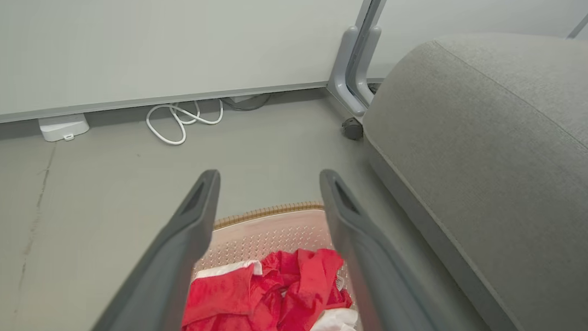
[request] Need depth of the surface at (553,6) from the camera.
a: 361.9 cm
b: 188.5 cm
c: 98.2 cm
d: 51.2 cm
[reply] c
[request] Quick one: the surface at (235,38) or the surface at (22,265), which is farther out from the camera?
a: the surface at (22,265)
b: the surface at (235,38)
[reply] b
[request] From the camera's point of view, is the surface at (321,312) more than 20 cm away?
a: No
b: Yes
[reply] b
